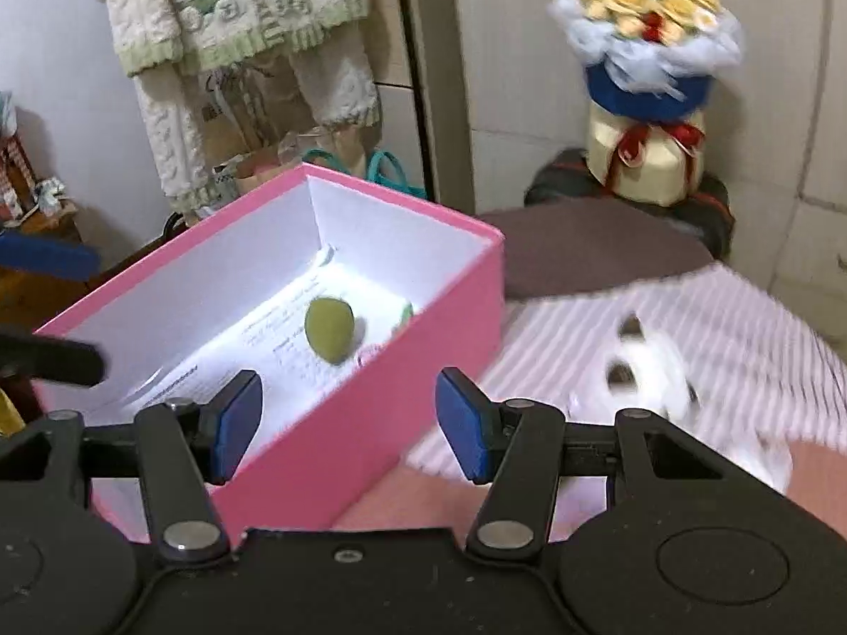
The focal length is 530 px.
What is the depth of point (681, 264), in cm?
44.6
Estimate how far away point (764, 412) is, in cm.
29.2
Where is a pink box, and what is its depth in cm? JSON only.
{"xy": [313, 226], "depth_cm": 49.9}
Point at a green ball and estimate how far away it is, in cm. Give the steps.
Pixel: (330, 323)
Edges: (323, 358), (334, 298)
Apparent span = sqrt((334 - 323)**2 + (358 - 298)**2) = 61 px
True span ~ 4.8 cm
Distance from the camera = focal length * true span / apparent span = 530 * 4.8 / 61 = 41.7 cm
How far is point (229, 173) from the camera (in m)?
1.316
